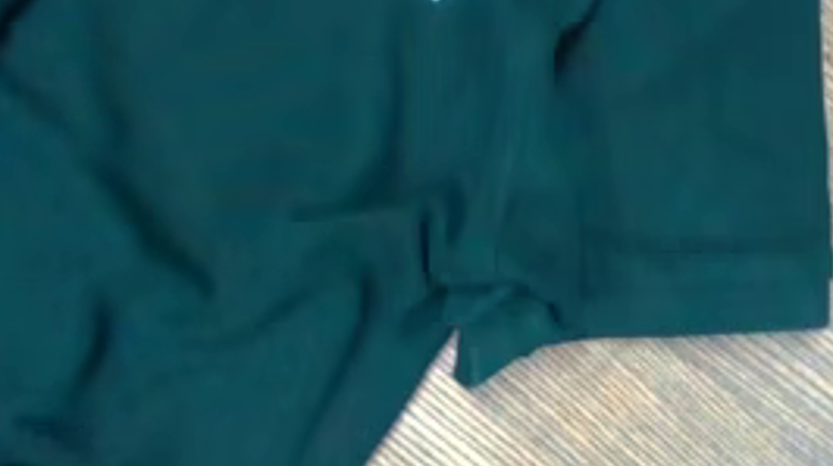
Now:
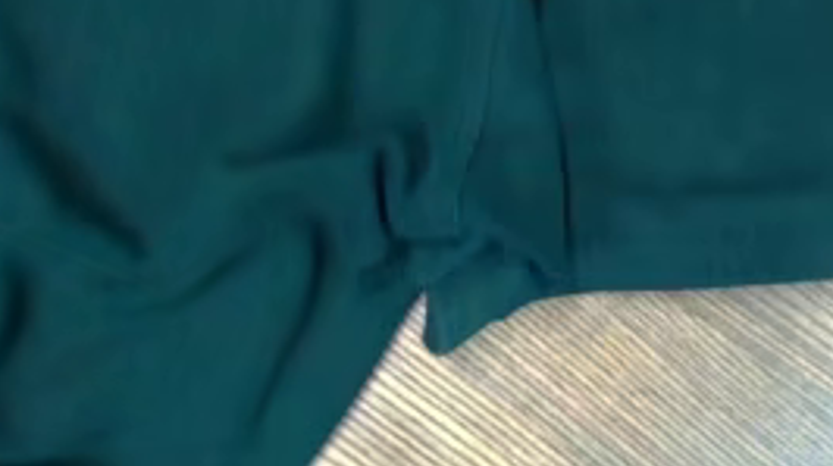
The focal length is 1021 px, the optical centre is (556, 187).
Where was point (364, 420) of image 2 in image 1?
[397, 449]
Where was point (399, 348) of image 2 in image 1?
[429, 384]
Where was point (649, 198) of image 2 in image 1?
[650, 256]
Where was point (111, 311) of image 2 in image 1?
[182, 344]
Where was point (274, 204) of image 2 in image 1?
[331, 253]
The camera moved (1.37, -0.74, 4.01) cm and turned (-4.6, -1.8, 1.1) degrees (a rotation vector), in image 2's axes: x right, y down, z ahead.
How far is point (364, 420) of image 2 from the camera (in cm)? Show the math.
Match in image 1: (397, 449)
Lens distortion: small
Corrected for the turn = (397, 449) rotated by (4.6, 1.8, -1.1) degrees = (436, 365)
Parallax in x = 436 - 364 = 72 px
Pixels from centre = 436 - 556 = -120 px
Depth = (focal length * move right - pixels from centre * move ahead) / parallax = (1021 * 1.37 - (-120) * 4.01) / 72 = (1398.77 - (-481.2)) / 72 = 1879.97 / 72 = 26.1 cm
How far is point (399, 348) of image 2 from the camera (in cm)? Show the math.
Match in image 1: (429, 384)
Lens distortion: small
Corrected for the turn = (429, 384) rotated by (4.6, 1.8, -1.1) degrees = (466, 302)
Parallax in x = 466 - 399 = 67 px
Pixels from centre = 466 - 556 = -90 px
Depth = (focal length * move right - pixels from centre * move ahead) / parallax = (1021 * 1.37 - (-90) * 4.01) / 67 = (1398.77 - (-360.9)) / 67 = 1759.67 / 67 = 26.3 cm
